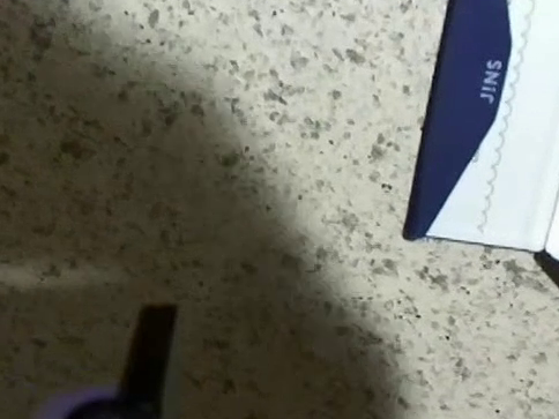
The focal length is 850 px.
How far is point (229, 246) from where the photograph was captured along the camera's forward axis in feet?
1.473

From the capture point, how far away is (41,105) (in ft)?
1.424

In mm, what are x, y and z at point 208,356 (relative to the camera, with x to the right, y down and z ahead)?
(-40, 81, 465)

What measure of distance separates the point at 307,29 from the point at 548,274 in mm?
176

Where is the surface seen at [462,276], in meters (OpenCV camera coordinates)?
(0.095, 0.035, 0.445)

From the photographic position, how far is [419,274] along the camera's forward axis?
44.5 cm

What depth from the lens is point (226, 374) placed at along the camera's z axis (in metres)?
0.467

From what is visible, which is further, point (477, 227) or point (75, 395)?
point (75, 395)

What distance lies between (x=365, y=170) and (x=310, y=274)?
63mm

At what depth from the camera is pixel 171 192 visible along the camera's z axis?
0.443 m

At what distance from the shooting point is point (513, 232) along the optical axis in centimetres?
43.7

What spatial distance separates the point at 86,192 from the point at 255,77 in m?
0.109

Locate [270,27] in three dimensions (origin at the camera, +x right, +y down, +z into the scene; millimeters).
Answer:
(-5, -89, 418)

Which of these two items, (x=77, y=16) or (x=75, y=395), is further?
(x=75, y=395)

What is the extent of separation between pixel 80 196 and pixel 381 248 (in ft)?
0.530

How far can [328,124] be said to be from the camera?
0.430 meters

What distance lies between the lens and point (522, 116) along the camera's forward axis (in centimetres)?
42.1

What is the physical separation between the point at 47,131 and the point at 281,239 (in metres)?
0.134

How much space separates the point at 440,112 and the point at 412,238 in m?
0.066

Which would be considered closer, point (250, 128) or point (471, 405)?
point (250, 128)

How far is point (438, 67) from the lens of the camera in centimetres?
41.7
